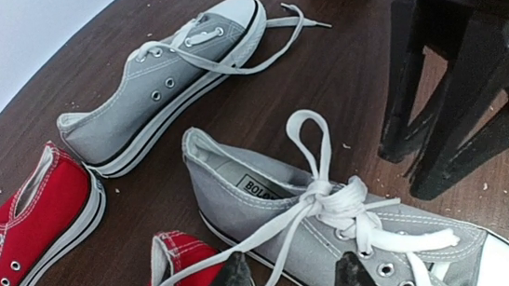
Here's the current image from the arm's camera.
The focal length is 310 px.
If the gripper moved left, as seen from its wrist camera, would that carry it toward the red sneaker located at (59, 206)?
yes
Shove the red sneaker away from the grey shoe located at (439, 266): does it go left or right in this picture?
left
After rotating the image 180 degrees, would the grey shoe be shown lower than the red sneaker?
no
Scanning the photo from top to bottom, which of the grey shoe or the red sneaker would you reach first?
the red sneaker
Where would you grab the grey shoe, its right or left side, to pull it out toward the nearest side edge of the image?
right
